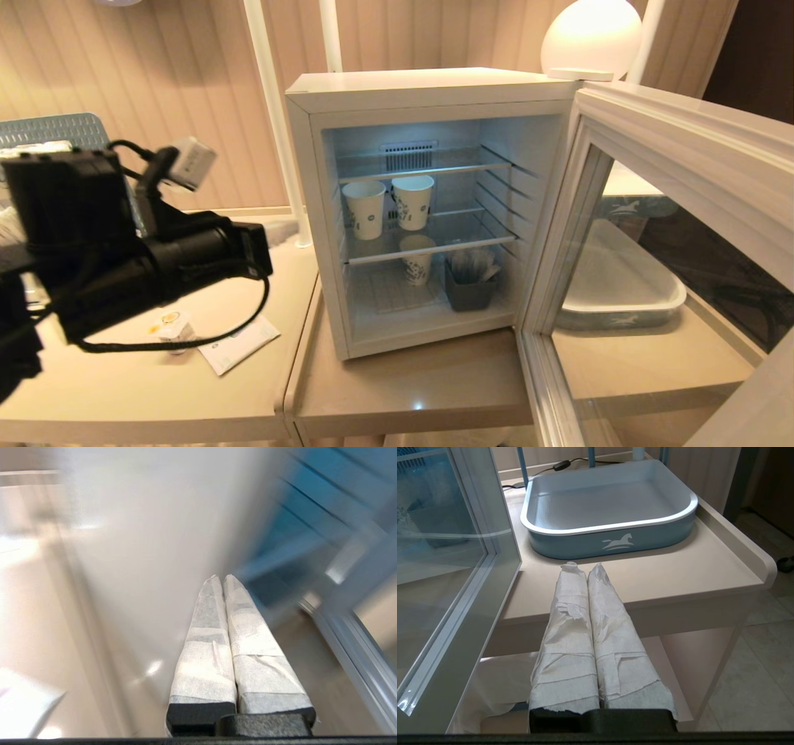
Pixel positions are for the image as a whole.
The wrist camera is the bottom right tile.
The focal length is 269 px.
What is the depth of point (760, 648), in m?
1.305
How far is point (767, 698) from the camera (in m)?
1.139
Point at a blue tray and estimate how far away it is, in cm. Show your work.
Position in the image: (611, 538)
Opposite edges: (520, 520), (696, 497)
Size in the image = sqrt((696 - 520)^2 + (520 - 497)^2) = 177 px
Physical size ≈ 33.9 cm
Depth = focal length * physical size / size in the image = 269 * 33.9 / 177 = 51.5 cm
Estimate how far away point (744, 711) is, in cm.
111.5
